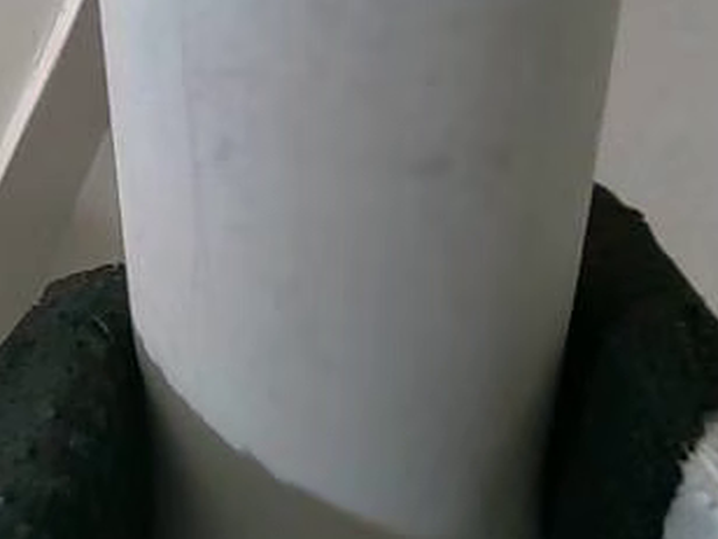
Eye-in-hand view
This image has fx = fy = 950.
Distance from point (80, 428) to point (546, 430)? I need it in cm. 3.6
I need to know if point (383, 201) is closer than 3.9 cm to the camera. no
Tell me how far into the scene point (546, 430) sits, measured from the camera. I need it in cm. 7.6
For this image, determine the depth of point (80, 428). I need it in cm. 6.5
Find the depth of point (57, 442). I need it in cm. 6.3
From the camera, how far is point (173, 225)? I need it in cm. 6.3
